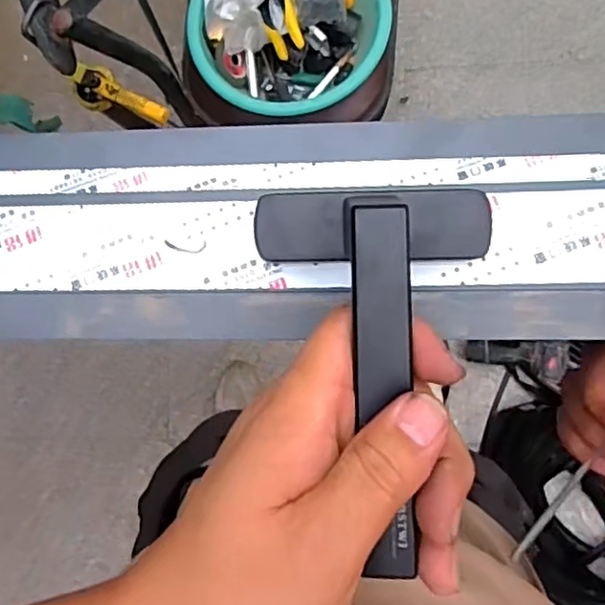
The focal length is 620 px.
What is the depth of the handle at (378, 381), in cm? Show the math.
Edges: (371, 194), (371, 578)
Physical size: about 15.2 cm
Apparent size = 578 - 194 = 384 px
Depth = focal length * physical size / apparent size = 620 * 15.2 / 384 = 24.5 cm
